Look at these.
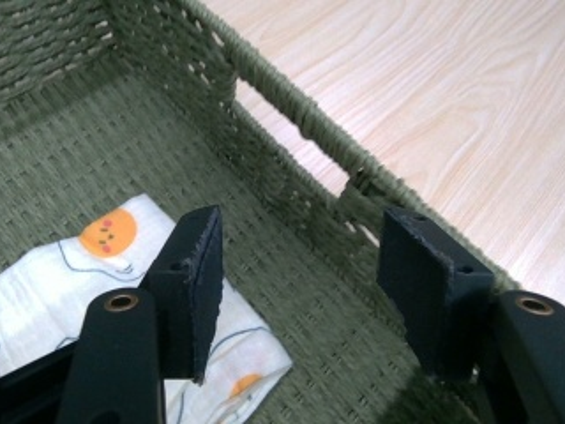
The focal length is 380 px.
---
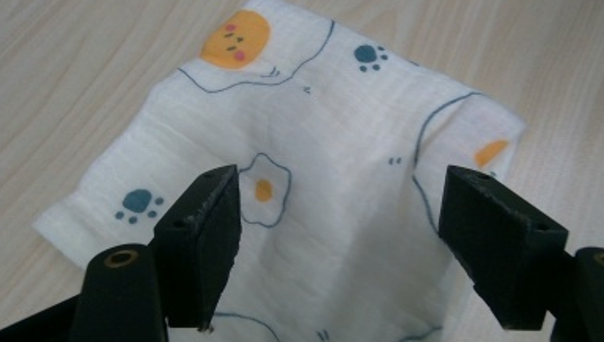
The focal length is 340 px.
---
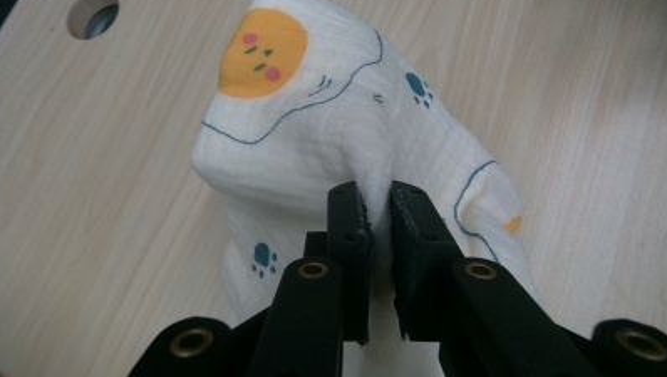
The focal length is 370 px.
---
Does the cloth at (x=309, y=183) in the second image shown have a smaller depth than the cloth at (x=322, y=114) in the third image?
No.
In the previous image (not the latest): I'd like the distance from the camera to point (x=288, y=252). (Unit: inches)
5.5
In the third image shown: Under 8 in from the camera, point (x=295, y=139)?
Yes.
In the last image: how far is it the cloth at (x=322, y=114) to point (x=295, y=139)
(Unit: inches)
0.5
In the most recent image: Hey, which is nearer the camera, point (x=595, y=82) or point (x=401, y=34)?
point (x=595, y=82)
